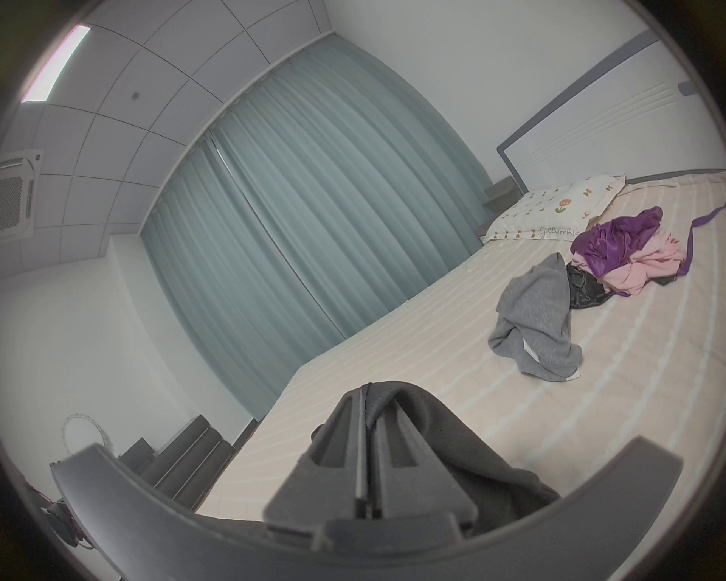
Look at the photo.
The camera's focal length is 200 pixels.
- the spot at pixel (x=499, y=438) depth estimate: 0.209 meters
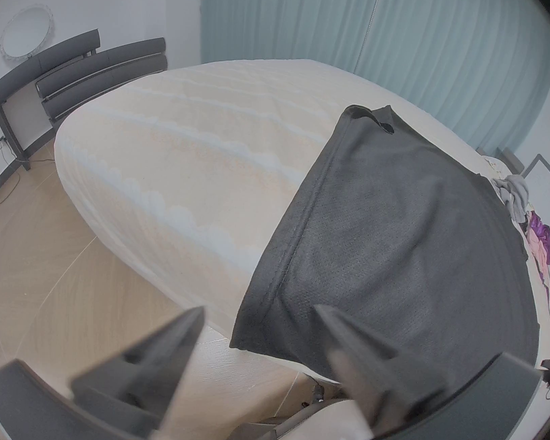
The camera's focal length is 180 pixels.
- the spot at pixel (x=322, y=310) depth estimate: 0.085 meters
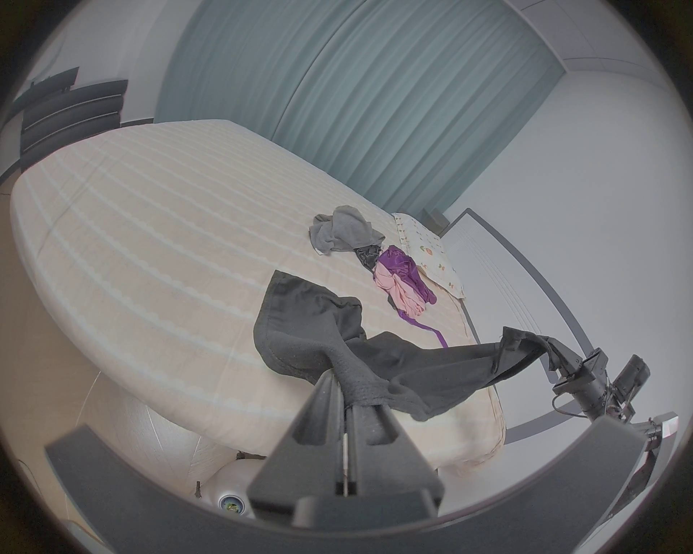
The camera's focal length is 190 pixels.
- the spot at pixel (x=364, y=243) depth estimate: 0.668 meters
